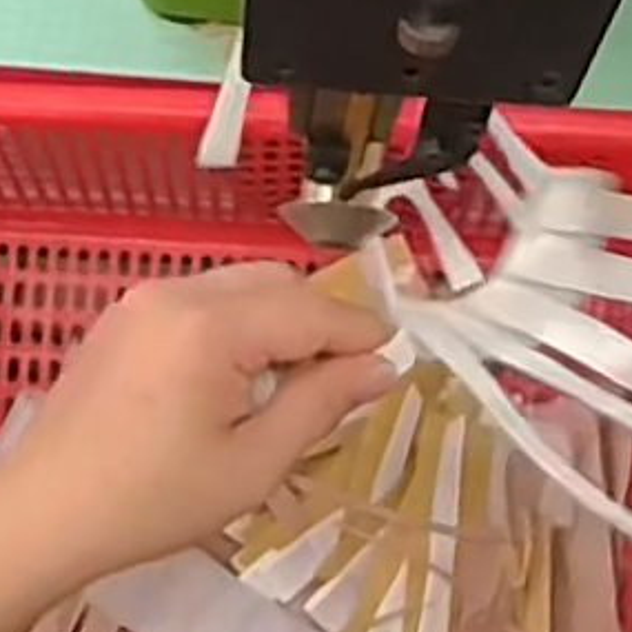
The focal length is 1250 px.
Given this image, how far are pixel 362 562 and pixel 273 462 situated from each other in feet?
0.902

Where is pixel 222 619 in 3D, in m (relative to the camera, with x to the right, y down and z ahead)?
(-0.045, 0.147, 0.598)

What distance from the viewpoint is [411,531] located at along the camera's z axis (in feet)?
2.031

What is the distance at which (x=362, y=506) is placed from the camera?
0.622 m

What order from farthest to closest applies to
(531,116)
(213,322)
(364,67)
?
(531,116), (213,322), (364,67)

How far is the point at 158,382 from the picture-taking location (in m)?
0.346

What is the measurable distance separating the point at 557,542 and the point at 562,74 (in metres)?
0.381

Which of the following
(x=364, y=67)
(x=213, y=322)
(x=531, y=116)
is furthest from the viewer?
(x=531, y=116)

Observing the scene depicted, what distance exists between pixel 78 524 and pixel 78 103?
282 mm

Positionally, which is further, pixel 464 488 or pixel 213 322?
pixel 464 488

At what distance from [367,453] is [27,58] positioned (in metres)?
0.251

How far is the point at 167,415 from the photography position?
0.346m

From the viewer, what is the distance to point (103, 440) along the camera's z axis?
348mm

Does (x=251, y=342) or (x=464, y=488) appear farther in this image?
(x=464, y=488)

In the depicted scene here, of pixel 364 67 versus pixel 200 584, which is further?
pixel 200 584

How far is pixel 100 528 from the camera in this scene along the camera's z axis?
35.0 centimetres

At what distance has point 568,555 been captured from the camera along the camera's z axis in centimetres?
62.0

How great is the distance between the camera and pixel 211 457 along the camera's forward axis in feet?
1.148

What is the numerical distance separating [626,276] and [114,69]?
0.259m

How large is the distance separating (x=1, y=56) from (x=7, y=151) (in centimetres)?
52.4

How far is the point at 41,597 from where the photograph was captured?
35.5 cm

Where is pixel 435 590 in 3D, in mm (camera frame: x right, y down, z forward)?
(58, 134, 612)

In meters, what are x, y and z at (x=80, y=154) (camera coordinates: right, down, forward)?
(-0.200, -0.138, 1.050)
